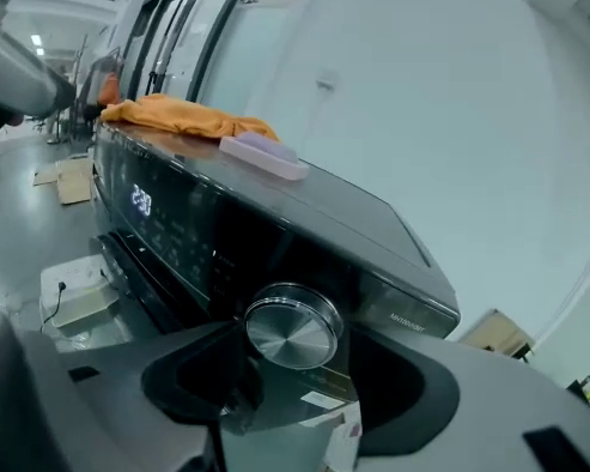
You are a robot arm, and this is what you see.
viewer distance to the silver dial @ (292, 327): 0.104 m
the washing machine @ (308, 222) z distance from camera: 0.116 m
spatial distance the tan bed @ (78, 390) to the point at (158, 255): not visible
the point at (320, 200) to the point at (221, 188) straight line: 0.078 m
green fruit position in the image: green fruit not found
camera-to-point at (364, 296) distance: 0.104 m
